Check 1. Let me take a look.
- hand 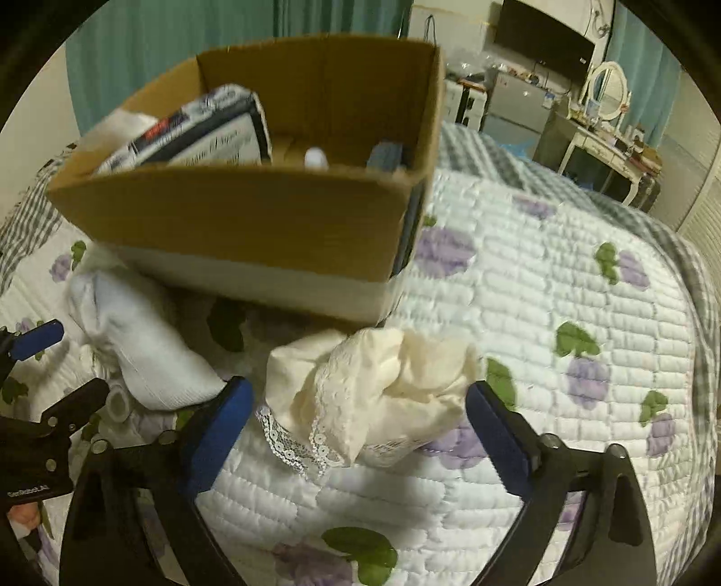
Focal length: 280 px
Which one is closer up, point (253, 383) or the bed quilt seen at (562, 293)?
Point (253, 383)
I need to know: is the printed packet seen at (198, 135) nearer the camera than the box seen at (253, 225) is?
No
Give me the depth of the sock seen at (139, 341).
4.1 inches
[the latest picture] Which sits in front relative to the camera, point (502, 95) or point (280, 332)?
Point (280, 332)
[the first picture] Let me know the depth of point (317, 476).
4.5 inches
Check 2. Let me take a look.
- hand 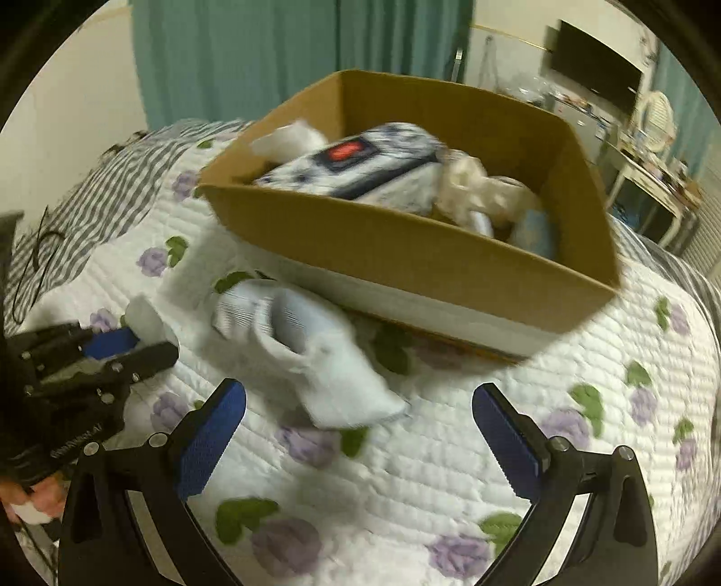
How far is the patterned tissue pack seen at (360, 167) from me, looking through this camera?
5.7 inches
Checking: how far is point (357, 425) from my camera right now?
5.9 inches
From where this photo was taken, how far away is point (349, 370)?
5.6 inches
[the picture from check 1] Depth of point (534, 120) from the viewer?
45.0 inches
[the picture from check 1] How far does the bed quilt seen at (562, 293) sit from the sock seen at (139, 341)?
10.6 inches
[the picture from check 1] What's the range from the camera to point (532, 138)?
48.6 inches
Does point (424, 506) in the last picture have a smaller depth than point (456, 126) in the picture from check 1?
Yes
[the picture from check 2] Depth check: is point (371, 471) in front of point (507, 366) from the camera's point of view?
Yes
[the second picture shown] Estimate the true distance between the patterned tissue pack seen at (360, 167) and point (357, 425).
5.8 inches
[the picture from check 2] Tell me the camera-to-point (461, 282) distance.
4.4 inches
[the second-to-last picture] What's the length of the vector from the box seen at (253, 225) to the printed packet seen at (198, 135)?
3.9 inches
